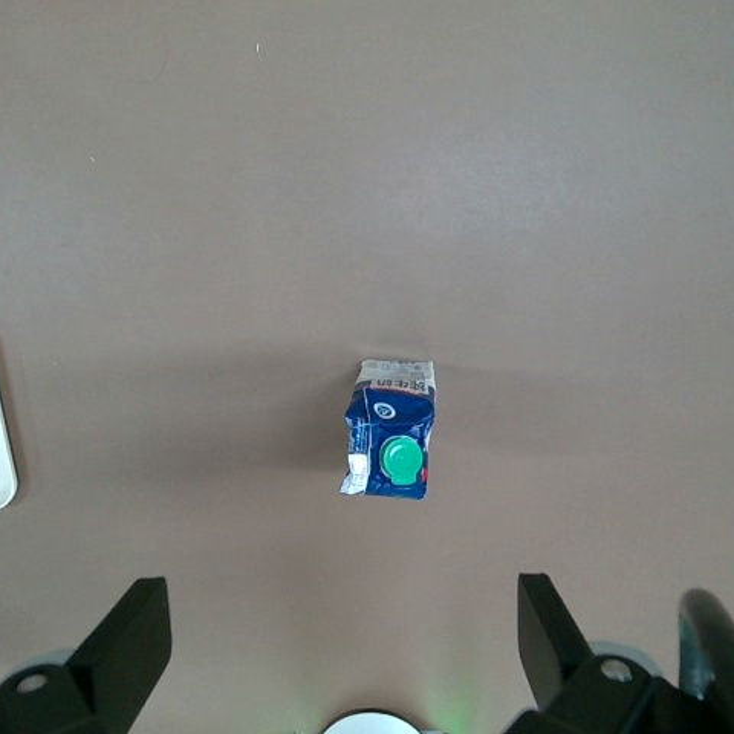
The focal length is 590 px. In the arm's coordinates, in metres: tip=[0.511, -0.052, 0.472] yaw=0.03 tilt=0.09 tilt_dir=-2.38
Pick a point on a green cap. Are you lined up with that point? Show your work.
Green cap: pixel (401, 457)
Spot straight below the gripper: (397, 347)
Error right in the image ≈ 0.009 m
Error up in the image ≈ -0.057 m
Image right, in the arm's axes = (cos(yaw), sin(yaw)) = (cos(0.03), sin(0.03)) = (1.000, 0.030)
Image up, in the arm's axes = (-sin(yaw), cos(yaw)) = (-0.030, 1.000)
Move = error right · image right + error up · image up = 0.009 · (1.000, 0.030) + (-0.057) · (-0.030, 1.000) = (0.011, -0.057) m
New position = tip + move = (0.511, -0.052) + (0.011, -0.057) = (0.522, -0.109) m
Distance to move = √(0.011² + (-0.057)²) = 0.058 m
Lined up (within 0.02 m)? 0.058 ≥ 0.02, so no
